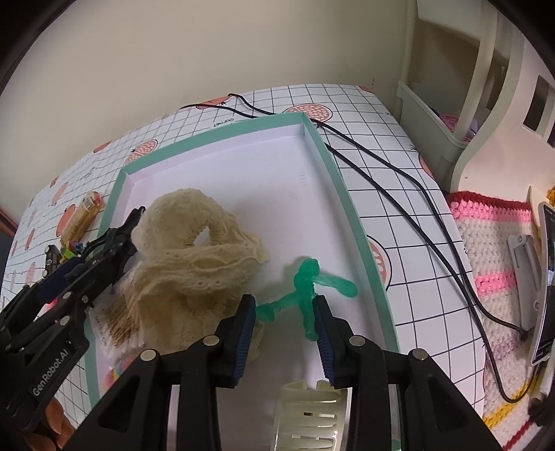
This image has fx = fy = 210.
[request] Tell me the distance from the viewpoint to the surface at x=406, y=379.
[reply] 56 mm
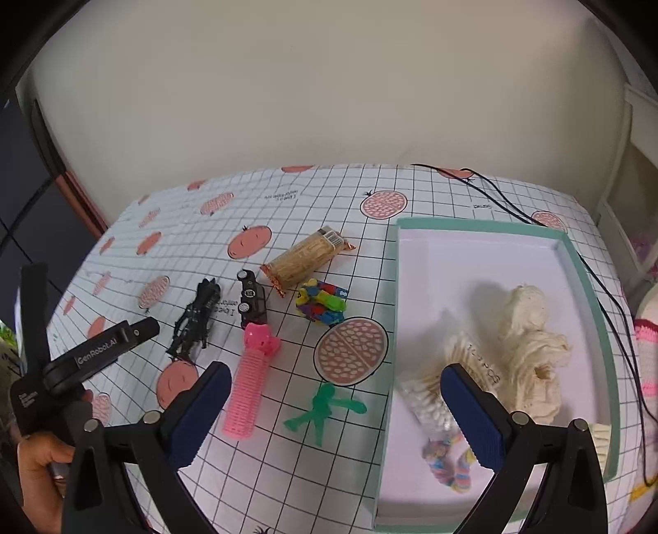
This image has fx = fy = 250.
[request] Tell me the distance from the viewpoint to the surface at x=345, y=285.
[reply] 267 mm
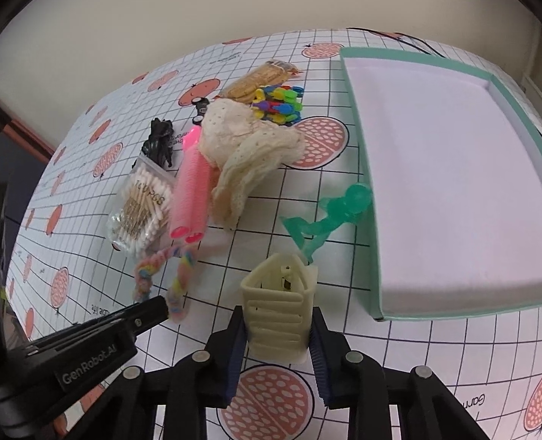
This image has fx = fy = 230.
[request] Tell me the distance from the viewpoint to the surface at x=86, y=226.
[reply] 250 mm
